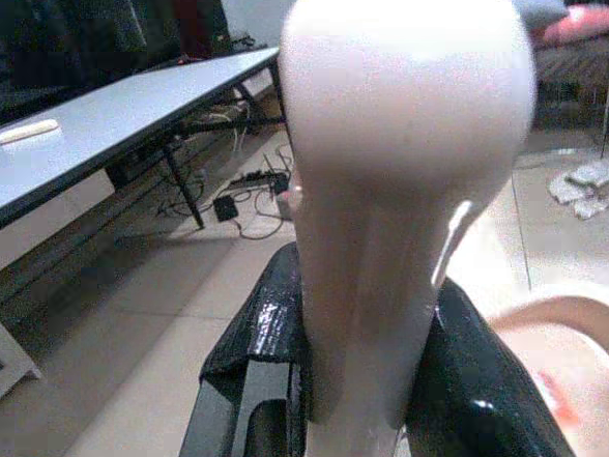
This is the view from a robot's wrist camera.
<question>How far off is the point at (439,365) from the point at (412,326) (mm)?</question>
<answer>Roughly 7 mm in a straight line.</answer>
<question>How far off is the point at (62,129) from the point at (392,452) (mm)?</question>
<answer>Roughly 992 mm in a straight line.</answer>
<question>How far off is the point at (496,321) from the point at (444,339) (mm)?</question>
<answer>Roughly 477 mm in a straight line.</answer>
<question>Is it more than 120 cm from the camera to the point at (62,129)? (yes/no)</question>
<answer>No</answer>
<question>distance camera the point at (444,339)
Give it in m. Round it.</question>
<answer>It's roughly 0.06 m from the lens.</answer>
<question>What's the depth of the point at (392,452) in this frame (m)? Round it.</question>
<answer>0.09 m, roughly.</answer>
